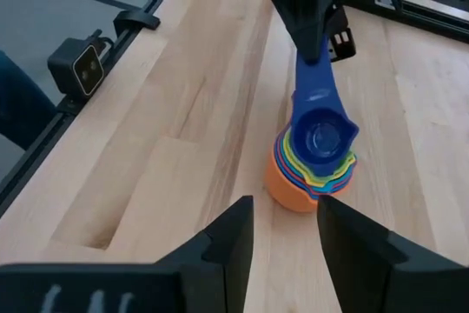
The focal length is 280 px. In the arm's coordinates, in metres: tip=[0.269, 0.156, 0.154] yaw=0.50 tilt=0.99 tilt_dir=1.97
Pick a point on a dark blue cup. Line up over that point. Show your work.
Dark blue cup: pixel (323, 135)
Where the gripper would land: (239, 291)
Error right in the image ≈ 0.065 m
Error up in the image ≈ 0.123 m
Image right, in the arm's axes = (cos(yaw), sin(yaw)) = (cos(0.50), sin(0.50)) = (0.878, 0.479)
Image up, in the arm's axes = (-sin(yaw), cos(yaw)) = (-0.479, 0.878)
Move = error right × image right + error up × image up = 0.065 × (0.878, 0.479) + 0.123 × (-0.479, 0.878) = (-0.002, 0.139) m
New position = tip + move = (0.269, 0.156) + (-0.002, 0.139) = (0.267, 0.295) m
Length of the move = √((-0.002)² + 0.139²) = 0.139 m
Lined up before moving (within 0.02 m)? 0.139 ≥ 0.02, so no
